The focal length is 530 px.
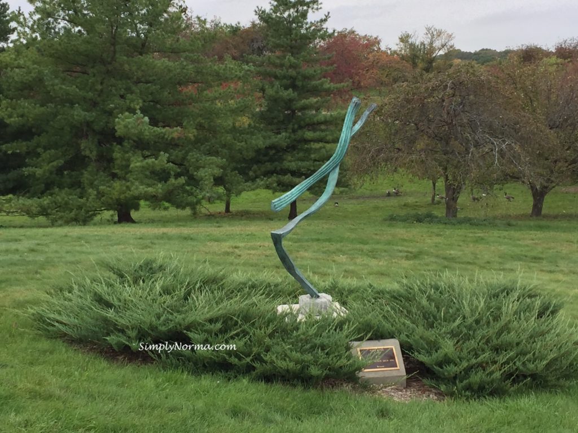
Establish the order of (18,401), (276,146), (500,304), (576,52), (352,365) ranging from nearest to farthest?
(18,401), (352,365), (500,304), (276,146), (576,52)

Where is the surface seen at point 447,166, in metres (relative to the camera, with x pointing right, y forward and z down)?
(4.52, 15.21, -1.44)

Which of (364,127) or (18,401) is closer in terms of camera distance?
(18,401)

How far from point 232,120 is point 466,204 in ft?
38.2

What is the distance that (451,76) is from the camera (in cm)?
1527

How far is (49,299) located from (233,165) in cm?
1296

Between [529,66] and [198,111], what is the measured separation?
12.0 m

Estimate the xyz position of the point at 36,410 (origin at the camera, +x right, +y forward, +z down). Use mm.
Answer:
(-1295, 2738, 999)

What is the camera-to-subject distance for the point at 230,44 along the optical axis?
3528cm

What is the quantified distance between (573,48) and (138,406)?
40.4 metres

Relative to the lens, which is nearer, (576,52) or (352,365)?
(352,365)

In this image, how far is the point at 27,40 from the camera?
49.4ft

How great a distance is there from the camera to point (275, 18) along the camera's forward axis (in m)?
17.4

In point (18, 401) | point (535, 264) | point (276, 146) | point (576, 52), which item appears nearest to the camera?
point (18, 401)

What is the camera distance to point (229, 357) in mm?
3764

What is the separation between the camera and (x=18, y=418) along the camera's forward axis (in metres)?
2.63

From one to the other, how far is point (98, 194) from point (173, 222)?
2.52 metres

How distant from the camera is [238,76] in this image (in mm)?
16109

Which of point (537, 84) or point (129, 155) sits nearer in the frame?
point (129, 155)

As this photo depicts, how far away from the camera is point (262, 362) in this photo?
12.2 ft

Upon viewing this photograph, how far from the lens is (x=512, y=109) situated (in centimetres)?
1697

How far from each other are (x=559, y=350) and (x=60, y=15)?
50.5 ft

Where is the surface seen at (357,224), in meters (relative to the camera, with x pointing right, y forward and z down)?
(1.92, 14.94, 0.23)
